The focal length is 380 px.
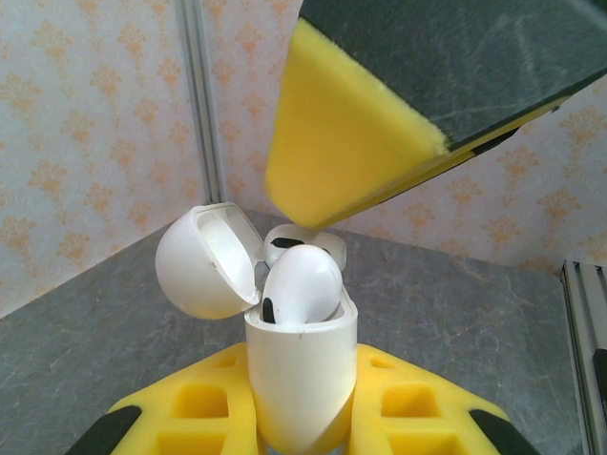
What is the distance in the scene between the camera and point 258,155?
32.32 inches

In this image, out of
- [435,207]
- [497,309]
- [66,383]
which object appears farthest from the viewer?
[435,207]

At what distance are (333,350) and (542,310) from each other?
56.7cm

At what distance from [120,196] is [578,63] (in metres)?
0.746

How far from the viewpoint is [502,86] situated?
0.201 ft

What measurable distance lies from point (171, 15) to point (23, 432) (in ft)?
2.316

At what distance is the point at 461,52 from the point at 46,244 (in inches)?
27.09

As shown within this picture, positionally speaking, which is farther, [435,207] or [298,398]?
[435,207]

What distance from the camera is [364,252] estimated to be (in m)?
0.662

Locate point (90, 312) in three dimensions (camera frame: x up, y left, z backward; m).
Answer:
(-0.122, 0.307, -0.532)

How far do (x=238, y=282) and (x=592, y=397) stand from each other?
1.593ft

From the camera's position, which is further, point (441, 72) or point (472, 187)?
point (472, 187)

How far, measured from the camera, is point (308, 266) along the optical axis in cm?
6.8

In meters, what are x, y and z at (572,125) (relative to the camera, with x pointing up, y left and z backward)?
(0.148, -0.389, -0.543)

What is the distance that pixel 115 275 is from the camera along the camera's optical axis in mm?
615

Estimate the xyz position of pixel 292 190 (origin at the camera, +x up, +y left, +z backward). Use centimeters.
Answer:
(0.8, 0.2, -8.4)

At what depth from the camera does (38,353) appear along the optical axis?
1.522 ft

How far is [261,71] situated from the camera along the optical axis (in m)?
0.731

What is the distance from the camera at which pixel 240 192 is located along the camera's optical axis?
0.891m

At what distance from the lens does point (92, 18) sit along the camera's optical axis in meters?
0.589

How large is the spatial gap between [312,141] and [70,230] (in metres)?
0.675

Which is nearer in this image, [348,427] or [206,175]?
[348,427]

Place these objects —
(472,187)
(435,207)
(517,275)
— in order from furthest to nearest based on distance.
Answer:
(435,207) > (472,187) > (517,275)
